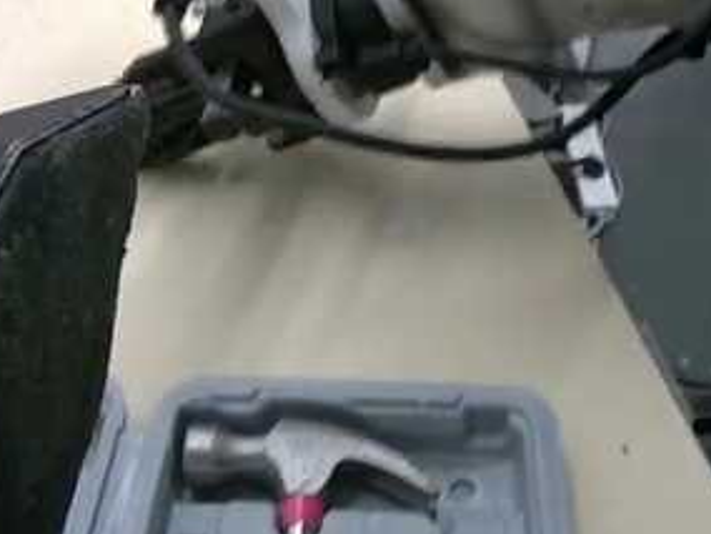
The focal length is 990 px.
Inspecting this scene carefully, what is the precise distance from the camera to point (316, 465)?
314 millimetres

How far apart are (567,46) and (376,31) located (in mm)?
71

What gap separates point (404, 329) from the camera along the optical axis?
14.54 inches

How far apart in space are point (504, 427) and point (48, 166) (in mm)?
267

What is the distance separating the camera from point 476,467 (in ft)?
1.04

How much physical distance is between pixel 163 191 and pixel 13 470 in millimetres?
377

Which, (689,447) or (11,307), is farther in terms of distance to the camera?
(689,447)

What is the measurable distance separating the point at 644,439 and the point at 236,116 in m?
0.19

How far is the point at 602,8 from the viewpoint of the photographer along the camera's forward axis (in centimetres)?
33.3

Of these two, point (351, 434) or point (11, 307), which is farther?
point (351, 434)

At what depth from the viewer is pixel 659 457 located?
1.049ft

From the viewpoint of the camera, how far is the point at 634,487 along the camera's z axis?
31.1 centimetres

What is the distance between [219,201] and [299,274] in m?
0.06

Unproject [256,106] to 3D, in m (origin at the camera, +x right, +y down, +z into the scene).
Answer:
(-0.038, -0.063, 0.385)

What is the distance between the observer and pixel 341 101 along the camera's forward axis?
388mm

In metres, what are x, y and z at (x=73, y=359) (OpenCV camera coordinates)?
(-0.022, 0.007, 0.081)

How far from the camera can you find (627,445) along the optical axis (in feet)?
1.07

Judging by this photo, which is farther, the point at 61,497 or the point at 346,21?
the point at 346,21

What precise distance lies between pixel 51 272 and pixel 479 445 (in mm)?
262

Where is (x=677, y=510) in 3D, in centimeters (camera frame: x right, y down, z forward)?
(10.0, 7.6, 30.4)

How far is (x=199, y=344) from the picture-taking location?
0.37m
